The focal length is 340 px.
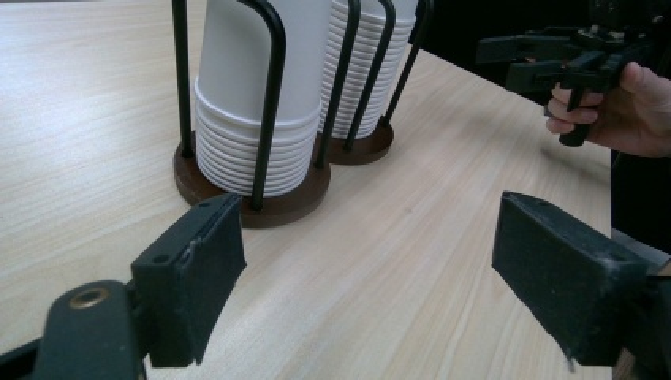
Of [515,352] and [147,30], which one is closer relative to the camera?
[515,352]

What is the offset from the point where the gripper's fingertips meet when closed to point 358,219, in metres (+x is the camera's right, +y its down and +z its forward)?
(0.006, 0.013, 0.128)

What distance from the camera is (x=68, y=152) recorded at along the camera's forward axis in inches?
8.71

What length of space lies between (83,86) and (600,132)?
1.592 ft

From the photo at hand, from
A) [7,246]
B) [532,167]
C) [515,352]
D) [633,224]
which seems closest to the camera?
[7,246]

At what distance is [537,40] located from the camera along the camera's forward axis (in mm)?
333

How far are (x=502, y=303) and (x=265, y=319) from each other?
148 millimetres

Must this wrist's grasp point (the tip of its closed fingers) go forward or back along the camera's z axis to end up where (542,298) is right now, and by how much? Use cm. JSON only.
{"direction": "back", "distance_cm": 3.7}

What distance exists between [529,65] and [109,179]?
12.71 inches

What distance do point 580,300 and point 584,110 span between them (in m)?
0.339

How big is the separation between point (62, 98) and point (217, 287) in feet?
0.887

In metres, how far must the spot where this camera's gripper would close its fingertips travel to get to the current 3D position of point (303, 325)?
0.090

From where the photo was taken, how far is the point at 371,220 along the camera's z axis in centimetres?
24.4

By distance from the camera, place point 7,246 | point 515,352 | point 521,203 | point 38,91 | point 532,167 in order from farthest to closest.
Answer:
point 532,167 → point 38,91 → point 515,352 → point 7,246 → point 521,203

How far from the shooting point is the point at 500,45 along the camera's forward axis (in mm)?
346

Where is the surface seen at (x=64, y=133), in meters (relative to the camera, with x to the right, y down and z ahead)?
(-0.186, -0.039, 0.233)

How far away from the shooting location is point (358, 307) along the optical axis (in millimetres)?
190

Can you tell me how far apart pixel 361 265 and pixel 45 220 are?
17.7cm

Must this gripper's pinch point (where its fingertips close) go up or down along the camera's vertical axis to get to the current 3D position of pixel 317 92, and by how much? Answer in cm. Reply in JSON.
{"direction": "up", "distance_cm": 6.4}

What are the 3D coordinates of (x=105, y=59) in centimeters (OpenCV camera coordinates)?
(-21.4, -12.1, 31.5)

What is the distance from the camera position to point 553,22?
757mm

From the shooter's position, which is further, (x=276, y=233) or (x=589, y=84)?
(x=589, y=84)

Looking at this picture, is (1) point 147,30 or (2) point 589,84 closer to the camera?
(2) point 589,84

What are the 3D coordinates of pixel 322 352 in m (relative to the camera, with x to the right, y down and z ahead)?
(-0.007, 0.079, 0.166)

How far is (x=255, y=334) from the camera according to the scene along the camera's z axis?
165mm

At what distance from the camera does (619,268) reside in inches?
2.38

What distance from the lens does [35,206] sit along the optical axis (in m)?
0.187
